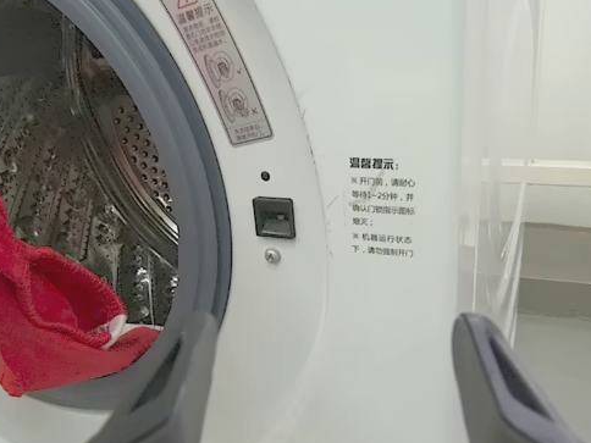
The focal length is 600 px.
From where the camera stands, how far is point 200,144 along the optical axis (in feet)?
1.017

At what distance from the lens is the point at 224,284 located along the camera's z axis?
1.115 feet

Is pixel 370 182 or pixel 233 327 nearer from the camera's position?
pixel 370 182

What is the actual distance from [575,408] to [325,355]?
67.4 cm

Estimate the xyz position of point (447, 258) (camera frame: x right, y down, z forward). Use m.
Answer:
(0.066, 0.016, 0.259)

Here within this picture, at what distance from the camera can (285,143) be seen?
0.288 metres

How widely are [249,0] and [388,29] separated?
6.7 cm

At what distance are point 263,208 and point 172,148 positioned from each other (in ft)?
0.186

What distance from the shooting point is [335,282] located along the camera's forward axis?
0.285 m

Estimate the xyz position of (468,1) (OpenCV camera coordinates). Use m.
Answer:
(0.064, -0.082, 0.223)

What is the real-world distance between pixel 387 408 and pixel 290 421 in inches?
2.49

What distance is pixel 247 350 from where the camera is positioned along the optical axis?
350 mm

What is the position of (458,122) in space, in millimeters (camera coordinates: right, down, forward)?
(64, -39, 237)

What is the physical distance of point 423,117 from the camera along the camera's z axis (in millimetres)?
240

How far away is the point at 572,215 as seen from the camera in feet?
3.591

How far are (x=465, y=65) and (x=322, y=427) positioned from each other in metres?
0.204

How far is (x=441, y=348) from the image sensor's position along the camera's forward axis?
10.75 inches

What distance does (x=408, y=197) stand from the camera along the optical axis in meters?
0.255

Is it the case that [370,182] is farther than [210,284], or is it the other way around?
[210,284]

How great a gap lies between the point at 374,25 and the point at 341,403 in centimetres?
19.1
